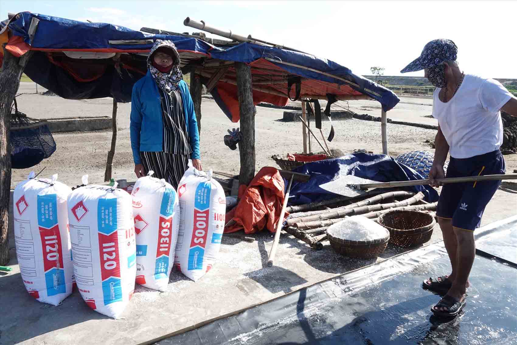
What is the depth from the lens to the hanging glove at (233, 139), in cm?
468.4
